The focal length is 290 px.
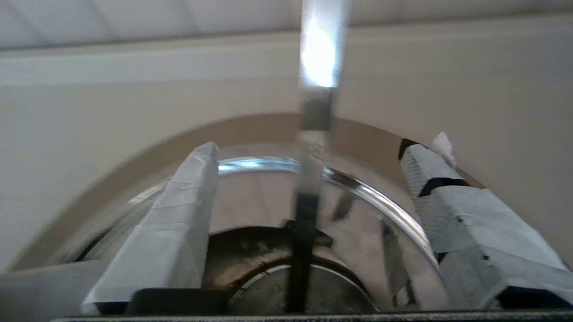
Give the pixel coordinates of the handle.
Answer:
(318, 67)

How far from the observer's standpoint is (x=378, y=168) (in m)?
0.17

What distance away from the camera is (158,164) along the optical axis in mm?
188

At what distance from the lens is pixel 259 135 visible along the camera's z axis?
0.19 metres

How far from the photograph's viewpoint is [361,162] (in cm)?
16.8
